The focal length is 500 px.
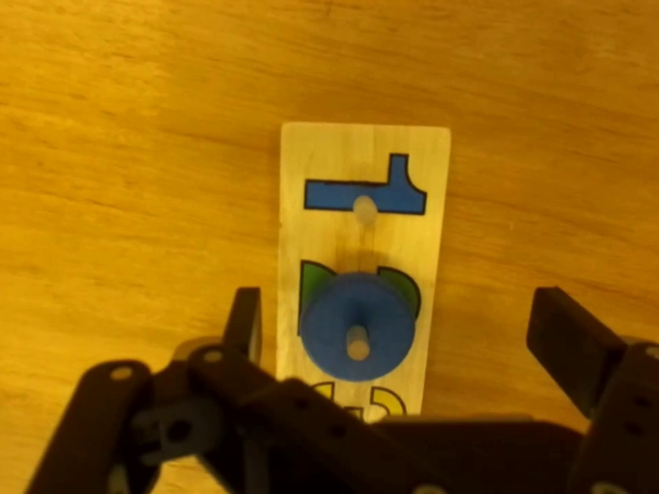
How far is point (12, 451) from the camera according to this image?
7.95 inches

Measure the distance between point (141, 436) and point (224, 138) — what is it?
0.100m

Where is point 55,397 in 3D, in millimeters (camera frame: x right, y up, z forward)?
(-108, -60, 195)

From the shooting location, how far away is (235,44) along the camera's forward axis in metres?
0.159

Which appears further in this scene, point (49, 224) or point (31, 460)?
point (31, 460)

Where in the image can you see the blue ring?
[327, 308]

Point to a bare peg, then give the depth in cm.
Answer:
(366,208), 17.0 cm

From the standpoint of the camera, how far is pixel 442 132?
16.4 centimetres

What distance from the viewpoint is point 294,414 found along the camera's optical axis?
8.7cm

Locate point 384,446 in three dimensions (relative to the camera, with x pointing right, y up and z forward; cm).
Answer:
(0.8, -3.1, 7.8)

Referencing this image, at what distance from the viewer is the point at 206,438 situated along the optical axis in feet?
0.371

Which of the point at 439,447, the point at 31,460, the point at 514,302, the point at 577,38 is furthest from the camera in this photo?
the point at 31,460

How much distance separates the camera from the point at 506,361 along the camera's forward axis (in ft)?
0.620

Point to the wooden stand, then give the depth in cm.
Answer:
[342, 147], 16.5 cm

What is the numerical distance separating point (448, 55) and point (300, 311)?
3.86 inches

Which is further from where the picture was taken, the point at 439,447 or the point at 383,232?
the point at 383,232

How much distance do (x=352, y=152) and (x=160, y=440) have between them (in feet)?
0.337

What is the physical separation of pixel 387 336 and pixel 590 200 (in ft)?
0.268

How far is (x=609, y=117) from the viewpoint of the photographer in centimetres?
16.5

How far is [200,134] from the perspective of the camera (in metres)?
0.167
